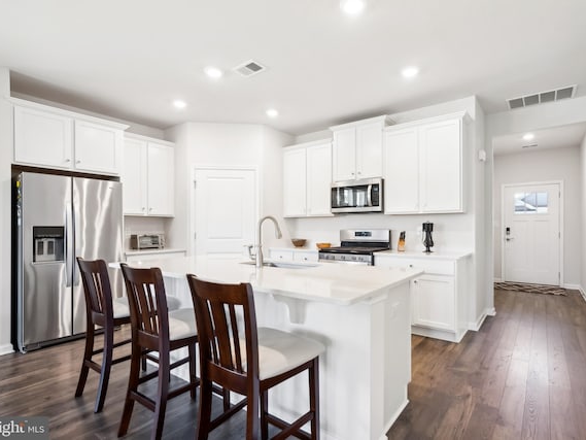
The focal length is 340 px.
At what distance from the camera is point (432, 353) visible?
3.05 m

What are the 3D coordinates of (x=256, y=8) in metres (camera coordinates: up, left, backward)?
(1.43, 0.24, -2.28)

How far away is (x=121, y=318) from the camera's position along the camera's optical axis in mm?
2299

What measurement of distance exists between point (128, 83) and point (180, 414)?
314cm

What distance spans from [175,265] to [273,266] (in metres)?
0.75

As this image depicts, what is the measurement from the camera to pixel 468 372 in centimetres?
264

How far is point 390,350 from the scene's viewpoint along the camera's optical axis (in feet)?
6.18

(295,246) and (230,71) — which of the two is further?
(295,246)

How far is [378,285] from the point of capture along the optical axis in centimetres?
164

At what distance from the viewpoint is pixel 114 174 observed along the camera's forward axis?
4043 millimetres

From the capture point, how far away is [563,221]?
6013mm

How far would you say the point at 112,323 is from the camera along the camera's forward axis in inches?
85.3

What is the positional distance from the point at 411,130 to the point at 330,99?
102cm

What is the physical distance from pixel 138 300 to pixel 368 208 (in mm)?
2992

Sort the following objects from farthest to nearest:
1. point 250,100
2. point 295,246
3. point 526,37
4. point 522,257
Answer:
point 522,257
point 295,246
point 250,100
point 526,37

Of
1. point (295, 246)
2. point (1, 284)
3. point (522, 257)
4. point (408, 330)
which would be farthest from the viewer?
point (522, 257)

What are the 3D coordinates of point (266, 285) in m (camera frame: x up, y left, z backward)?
(-0.32, 0.13, -1.66)

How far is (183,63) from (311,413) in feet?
9.74

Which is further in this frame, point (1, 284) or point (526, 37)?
point (1, 284)

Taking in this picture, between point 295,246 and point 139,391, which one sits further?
point 295,246

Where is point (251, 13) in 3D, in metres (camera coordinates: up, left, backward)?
(1.43, 0.28, -2.34)

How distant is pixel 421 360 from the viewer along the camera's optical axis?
291 cm

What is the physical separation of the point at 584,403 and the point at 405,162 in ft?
8.78
